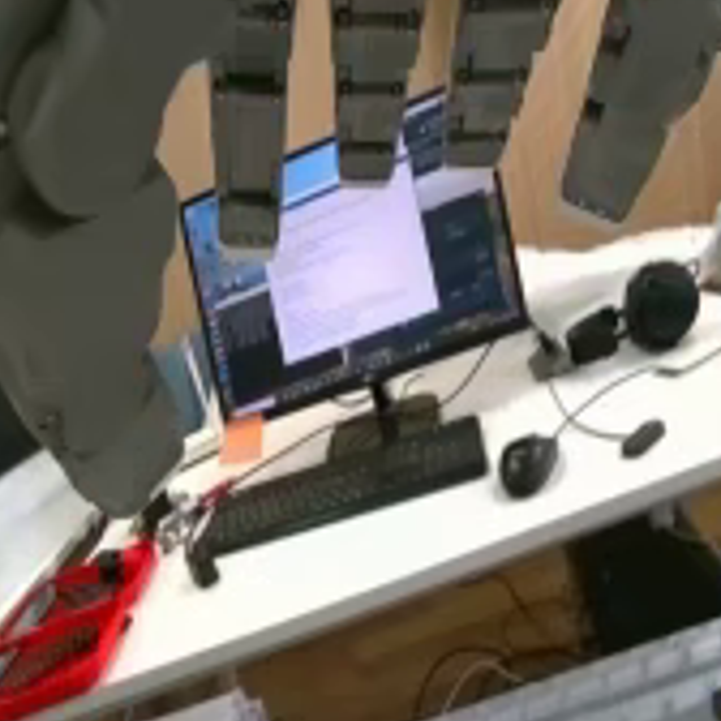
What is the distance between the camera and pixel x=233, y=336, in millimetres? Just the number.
1034
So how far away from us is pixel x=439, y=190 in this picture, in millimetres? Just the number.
969
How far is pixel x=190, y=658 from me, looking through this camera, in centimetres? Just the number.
65.2
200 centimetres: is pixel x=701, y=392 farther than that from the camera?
no
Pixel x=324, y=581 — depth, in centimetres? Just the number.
69.9
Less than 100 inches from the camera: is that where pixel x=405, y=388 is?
yes
